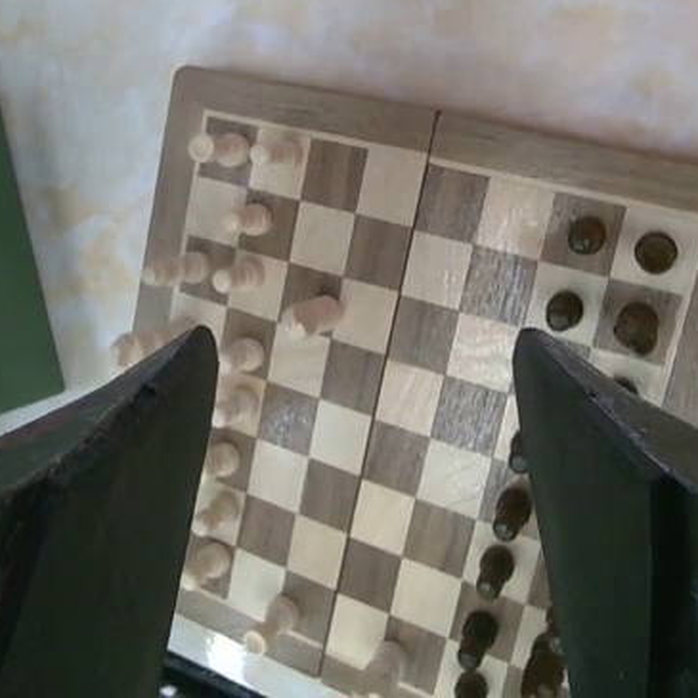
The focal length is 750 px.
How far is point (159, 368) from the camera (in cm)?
11.6
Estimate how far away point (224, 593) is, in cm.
39.2
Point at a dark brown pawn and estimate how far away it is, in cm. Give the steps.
Location: (496, 565)
Edge pixels: (491, 598), (500, 546)
Size in pixels = sqrt((500 - 491)^2 + (598 - 546)^2) = 53 px
Physical size ≈ 2.3 cm
Distance from the camera = focal length * physical size / size in pixels = 750 * 2.3 / 53 = 32.5 cm
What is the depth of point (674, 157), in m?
0.305
